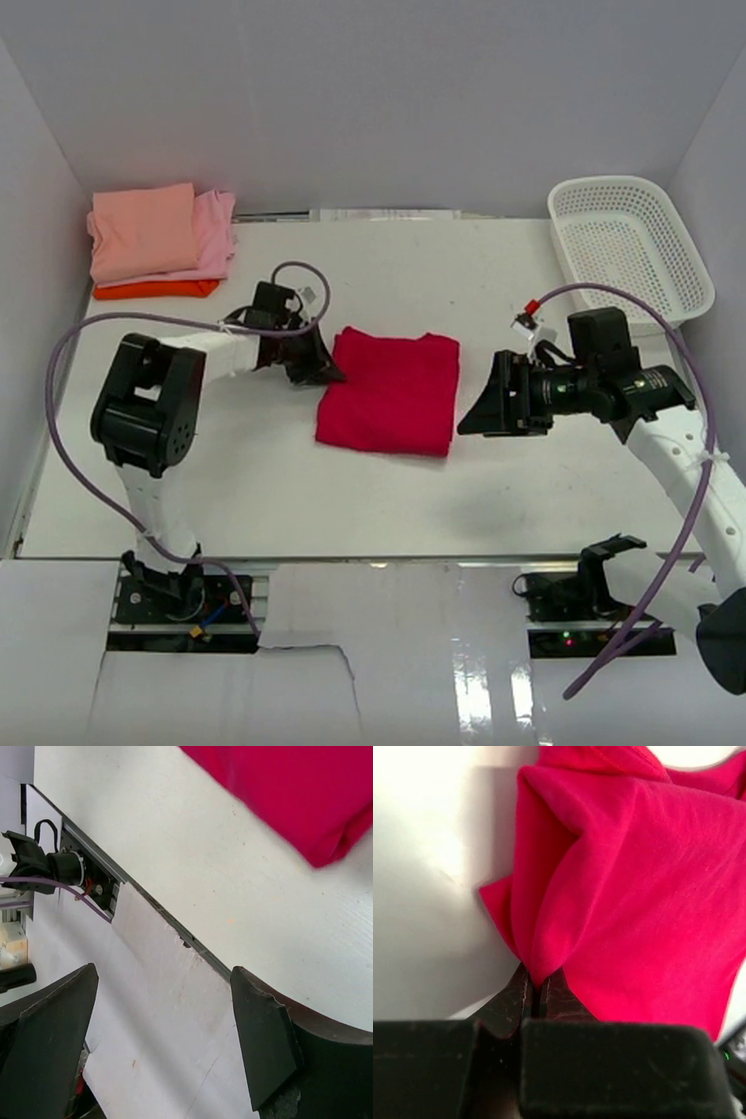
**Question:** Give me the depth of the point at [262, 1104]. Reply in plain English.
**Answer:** From the lens, the point at [262, 1104] is about 9.8 centimeters away.

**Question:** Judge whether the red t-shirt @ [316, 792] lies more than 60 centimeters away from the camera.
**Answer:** no

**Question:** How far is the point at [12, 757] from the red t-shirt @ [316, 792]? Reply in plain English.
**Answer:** The 3D distance between the point at [12, 757] and the red t-shirt @ [316, 792] comes to 71.5 centimeters.

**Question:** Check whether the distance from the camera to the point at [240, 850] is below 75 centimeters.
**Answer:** yes

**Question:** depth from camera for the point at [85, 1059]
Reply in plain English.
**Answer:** Looking through the camera, the point at [85, 1059] is about 77.9 centimeters away.

